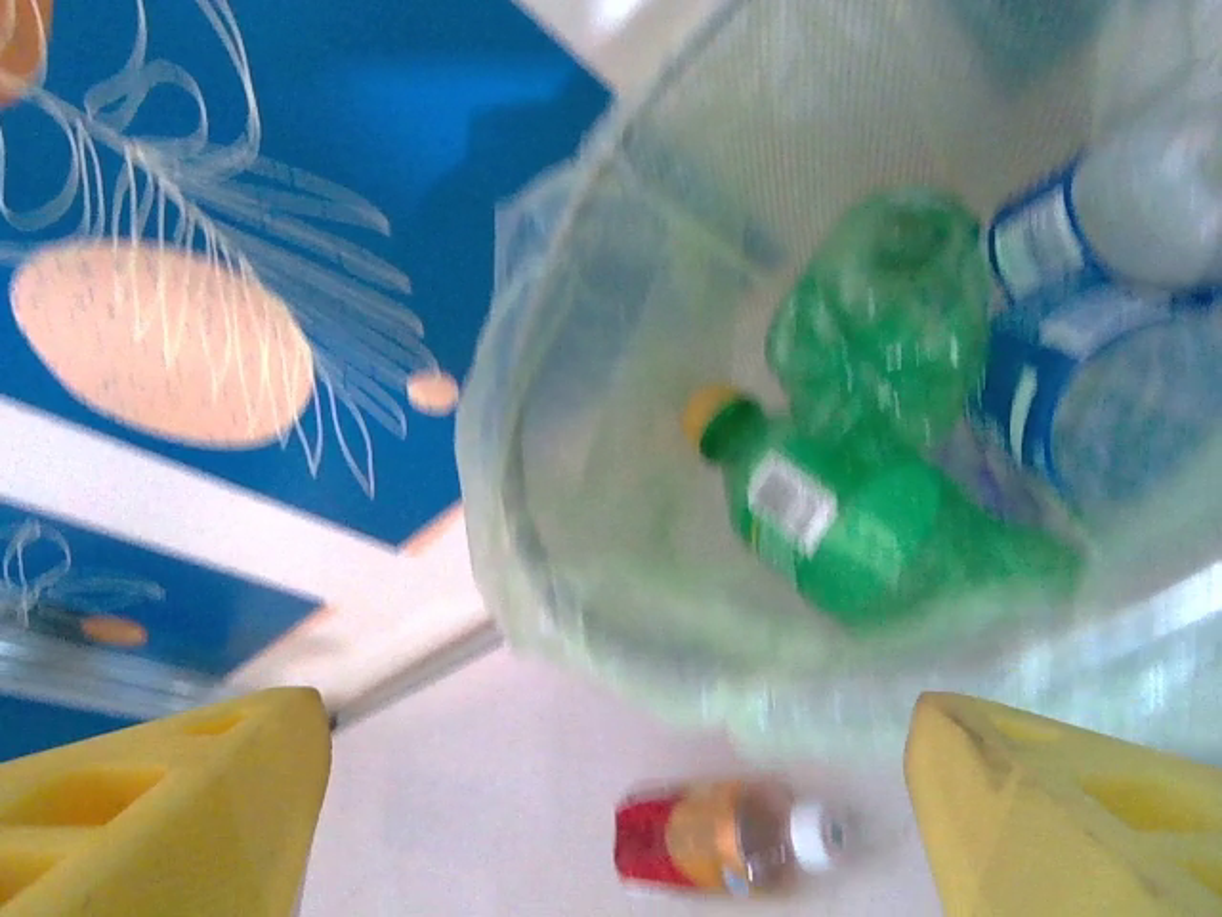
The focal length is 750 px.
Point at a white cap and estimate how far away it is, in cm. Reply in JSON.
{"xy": [816, 835], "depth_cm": 36.3}
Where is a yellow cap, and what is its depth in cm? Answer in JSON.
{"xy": [711, 400], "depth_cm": 29.6}
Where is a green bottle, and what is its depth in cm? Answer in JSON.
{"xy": [871, 533], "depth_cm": 22.5}
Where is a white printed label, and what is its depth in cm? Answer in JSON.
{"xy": [787, 497], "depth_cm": 24.4}
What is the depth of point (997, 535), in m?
0.218
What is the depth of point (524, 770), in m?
0.604
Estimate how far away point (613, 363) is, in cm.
28.7
